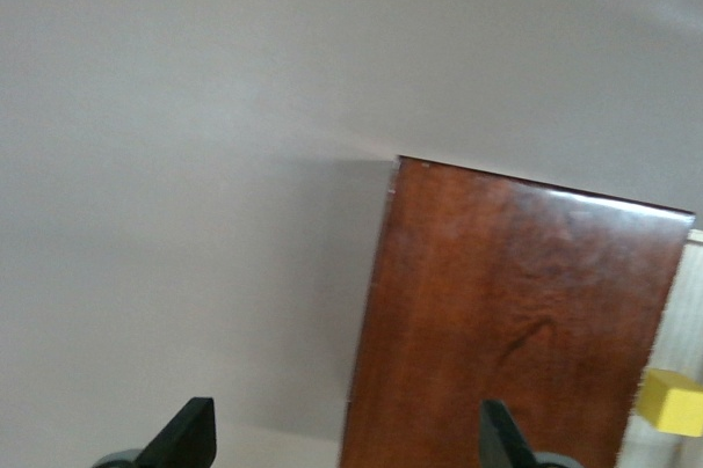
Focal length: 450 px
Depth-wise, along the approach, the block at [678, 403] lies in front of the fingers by 280 mm.
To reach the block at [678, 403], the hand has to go right.
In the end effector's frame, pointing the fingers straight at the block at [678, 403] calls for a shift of 318 mm right and 116 mm down.
